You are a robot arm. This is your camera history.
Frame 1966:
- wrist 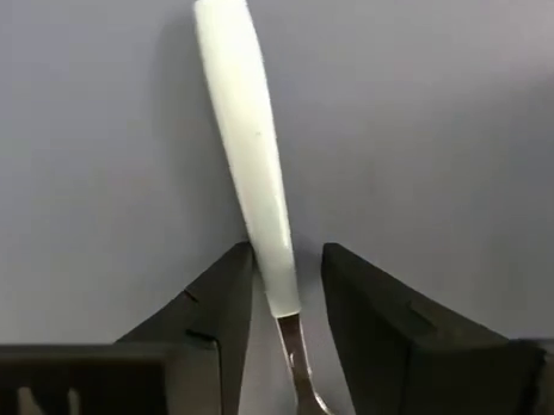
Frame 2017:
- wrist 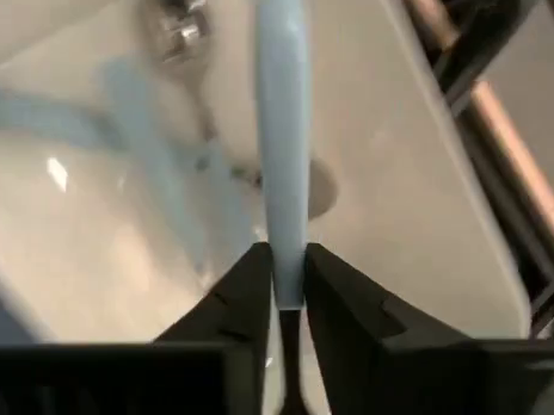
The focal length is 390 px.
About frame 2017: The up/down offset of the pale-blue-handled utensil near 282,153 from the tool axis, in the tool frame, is 0.036 meters up.
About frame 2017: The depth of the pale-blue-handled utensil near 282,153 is 0.084 meters.
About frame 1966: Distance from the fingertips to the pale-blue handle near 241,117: 0.044 meters.
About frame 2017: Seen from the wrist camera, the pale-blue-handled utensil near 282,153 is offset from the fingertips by 0.005 meters to the left.
